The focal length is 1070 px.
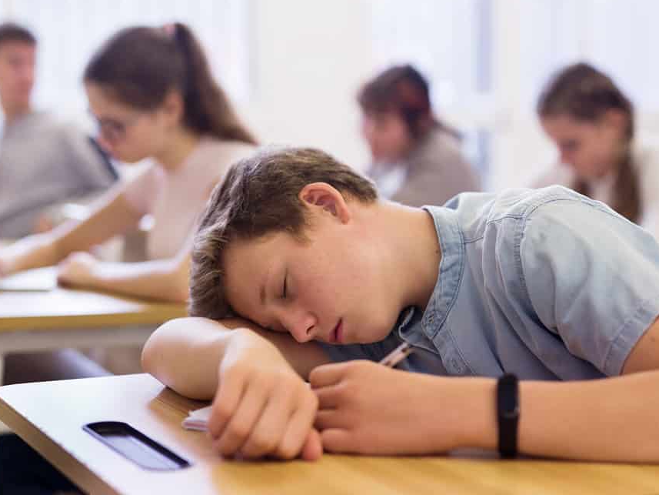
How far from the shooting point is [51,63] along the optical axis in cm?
525

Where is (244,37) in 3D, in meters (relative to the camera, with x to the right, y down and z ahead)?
(-0.47, -1.14, 5.81)

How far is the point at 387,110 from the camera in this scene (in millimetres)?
3539

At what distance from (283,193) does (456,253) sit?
0.20 metres

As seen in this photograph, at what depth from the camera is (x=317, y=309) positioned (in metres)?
1.07

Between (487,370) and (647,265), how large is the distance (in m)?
0.22

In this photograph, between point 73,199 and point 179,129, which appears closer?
point 179,129

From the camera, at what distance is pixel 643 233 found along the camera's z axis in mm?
1033

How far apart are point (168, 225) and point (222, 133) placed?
24cm

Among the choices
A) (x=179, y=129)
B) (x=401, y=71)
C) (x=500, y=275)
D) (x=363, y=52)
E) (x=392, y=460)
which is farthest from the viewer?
(x=363, y=52)

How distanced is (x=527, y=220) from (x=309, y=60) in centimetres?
506

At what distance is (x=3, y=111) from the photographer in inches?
157

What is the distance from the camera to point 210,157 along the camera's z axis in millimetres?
2330

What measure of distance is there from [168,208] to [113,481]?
1.62 meters

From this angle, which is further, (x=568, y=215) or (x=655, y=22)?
(x=655, y=22)

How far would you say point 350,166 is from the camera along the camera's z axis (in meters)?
1.20

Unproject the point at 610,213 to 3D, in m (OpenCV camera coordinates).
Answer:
(0.28, -0.03, 1.05)

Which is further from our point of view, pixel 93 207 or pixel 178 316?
pixel 93 207

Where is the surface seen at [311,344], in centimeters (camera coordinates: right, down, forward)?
(-2, 11, 122)

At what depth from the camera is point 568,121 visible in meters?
3.02

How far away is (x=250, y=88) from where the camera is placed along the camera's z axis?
5.86 meters

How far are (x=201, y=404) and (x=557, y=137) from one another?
216cm

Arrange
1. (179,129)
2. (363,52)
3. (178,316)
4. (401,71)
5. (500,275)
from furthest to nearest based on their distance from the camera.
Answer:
1. (363,52)
2. (401,71)
3. (179,129)
4. (178,316)
5. (500,275)
